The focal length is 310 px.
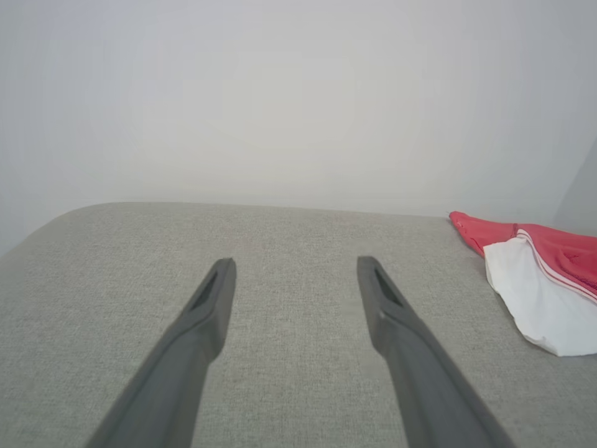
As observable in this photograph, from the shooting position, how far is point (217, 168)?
58.3 cm

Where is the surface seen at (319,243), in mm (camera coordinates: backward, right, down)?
(-377, 26, 24)

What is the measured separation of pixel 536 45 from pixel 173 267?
708 millimetres

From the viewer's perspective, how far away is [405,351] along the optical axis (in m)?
0.068

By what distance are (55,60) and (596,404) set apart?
0.778m

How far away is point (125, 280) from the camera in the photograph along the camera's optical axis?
1.026 ft

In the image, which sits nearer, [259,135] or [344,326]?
[344,326]

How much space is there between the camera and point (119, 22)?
451 millimetres

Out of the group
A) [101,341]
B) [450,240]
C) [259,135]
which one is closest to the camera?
[101,341]

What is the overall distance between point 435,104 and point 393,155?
0.118 m

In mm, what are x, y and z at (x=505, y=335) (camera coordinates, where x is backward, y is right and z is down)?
(-267, 184, 99)

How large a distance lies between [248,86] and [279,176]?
0.172 meters

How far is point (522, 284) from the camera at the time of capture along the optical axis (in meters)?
0.304

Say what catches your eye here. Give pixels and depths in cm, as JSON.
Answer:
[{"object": "garment", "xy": [576, 293], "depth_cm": 30.7}]

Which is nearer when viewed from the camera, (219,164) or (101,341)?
(101,341)

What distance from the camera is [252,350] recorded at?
24.5 cm

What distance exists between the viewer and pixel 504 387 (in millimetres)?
228

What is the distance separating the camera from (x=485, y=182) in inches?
25.67
